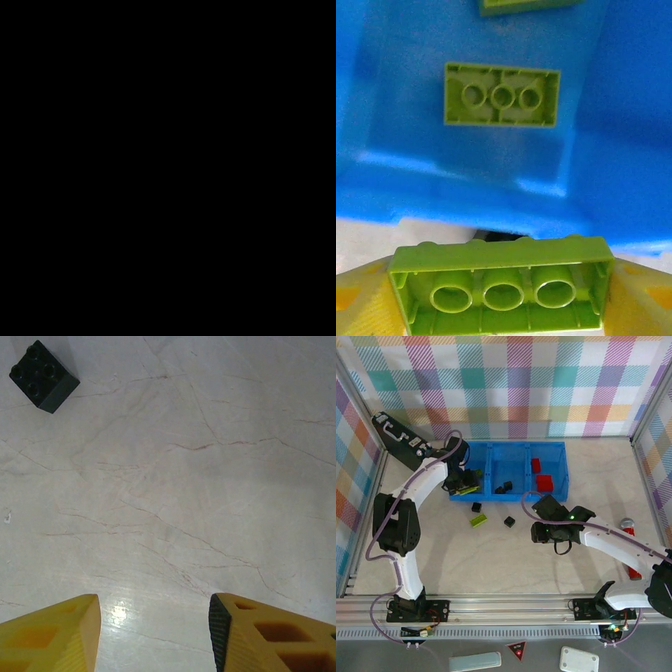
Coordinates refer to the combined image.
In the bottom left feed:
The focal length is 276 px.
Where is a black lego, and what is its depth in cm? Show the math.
Location: (44, 375)
Opposite edges: (25, 395), (59, 361)
Size in the image = √((59 - 25)² + (395 - 361)²) = 48 px
Physical size ≈ 3.1 cm
Distance = focal length × physical size / size in the image = 276 × 3.1 / 48 = 17.8 cm
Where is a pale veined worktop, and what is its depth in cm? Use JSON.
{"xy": [224, 476], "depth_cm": 18.4}
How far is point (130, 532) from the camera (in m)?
0.200
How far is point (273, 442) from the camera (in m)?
0.177
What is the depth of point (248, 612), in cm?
7.5
